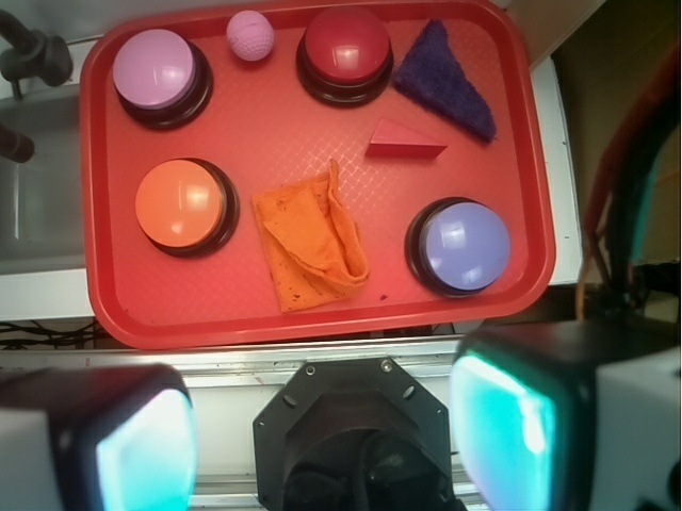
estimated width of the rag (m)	0.079
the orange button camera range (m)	0.276
